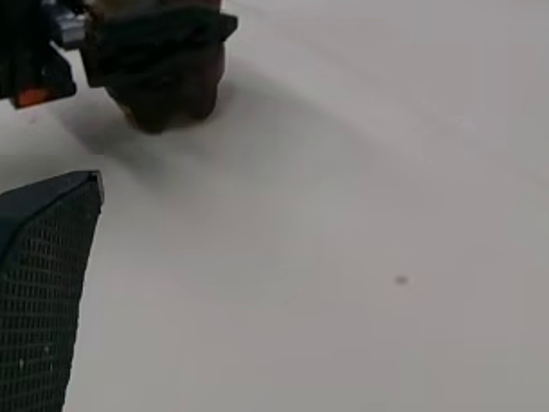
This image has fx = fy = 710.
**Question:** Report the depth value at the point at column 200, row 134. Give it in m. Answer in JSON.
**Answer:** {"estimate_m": 0.371}

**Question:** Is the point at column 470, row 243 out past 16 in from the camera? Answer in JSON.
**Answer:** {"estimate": false}

